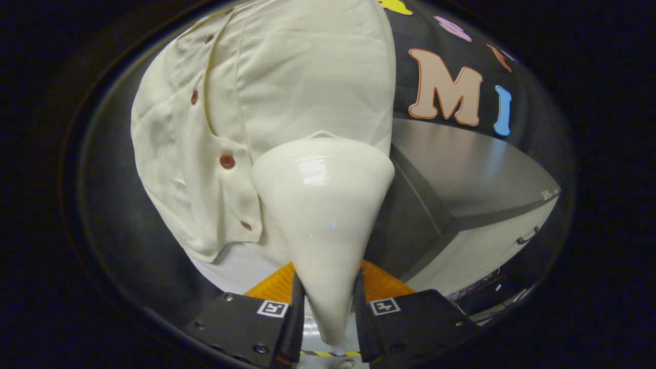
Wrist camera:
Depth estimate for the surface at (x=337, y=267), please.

9.3cm

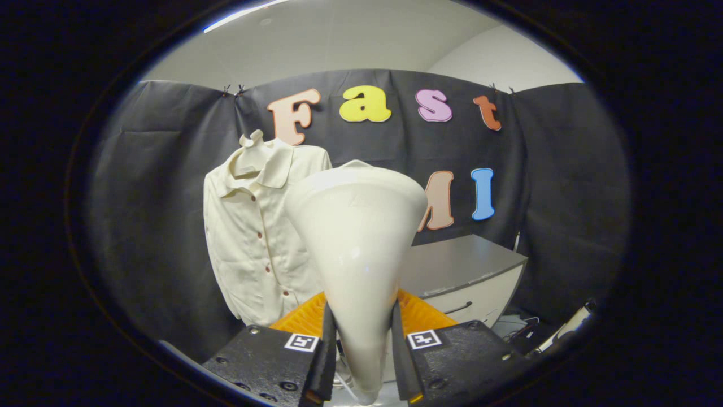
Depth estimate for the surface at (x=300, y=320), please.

7.9cm

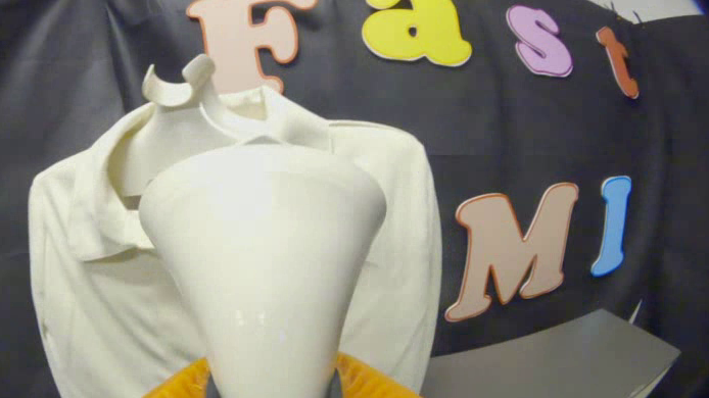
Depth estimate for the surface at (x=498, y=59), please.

62.4cm

